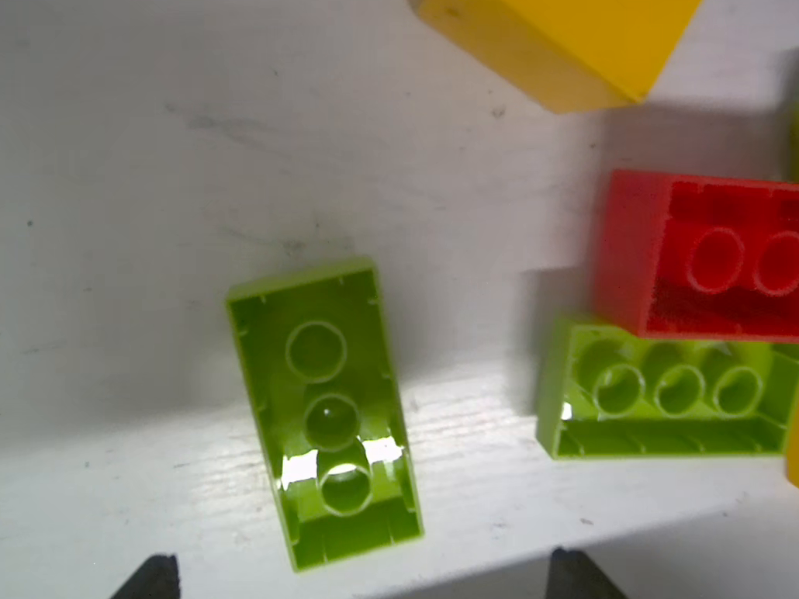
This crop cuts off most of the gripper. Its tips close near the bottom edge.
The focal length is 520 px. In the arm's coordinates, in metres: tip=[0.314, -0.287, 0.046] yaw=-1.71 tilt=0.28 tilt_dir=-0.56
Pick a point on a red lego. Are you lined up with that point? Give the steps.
Red lego: at (727, 258)
Going straight down, the gripper lands at: (348, 494)
Error right in the picture ≈ 0.081 m
Error up in the picture ≈ 0.052 m
Picture right, in the arm's axes = (cos(yaw), sin(yaw)) = (cos(-1.71), sin(-1.71)) = (-0.139, -0.990)
Picture up, in the arm's axes = (-sin(yaw), cos(yaw)) = (0.990, -0.139)
Move = error right × picture right + error up × picture up = 0.081 × (-0.139, -0.990) + 0.052 × (0.990, -0.139) = (0.040, -0.087) m
New position = tip + move = (0.314, -0.287) + (0.040, -0.087) = (0.354, -0.374) m
Length of the move = √(0.040² + (-0.087)²) = 0.096 m
Lined up (within 0.02 m)? 0.096 ≥ 0.02, so no
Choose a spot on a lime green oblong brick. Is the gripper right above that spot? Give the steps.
Lime green oblong brick: at (634, 397)
Going straight down, the gripper lands at: (348, 494)
Error right in the picture ≈ 0.069 m
Error up in the picture ≈ 0.018 m
Picture right, in the arm's axes = (cos(yaw), sin(yaw)) = (cos(-1.71), sin(-1.71)) = (-0.139, -0.990)
Picture up, in the arm's axes = (-sin(yaw), cos(yaw)) = (0.990, -0.139)
Move = error right × picture right + error up × picture up = 0.069 × (-0.139, -0.990) + 0.018 × (0.990, -0.139) = (0.008, -0.071) m
New position = tip + move = (0.314, -0.287) + (0.008, -0.071) = (0.322, -0.358) m
Length of the move = √(0.008² + (-0.071)²) = 0.071 m
Lined up (within 0.02 m)? 0.071 ≥ 0.02, so no
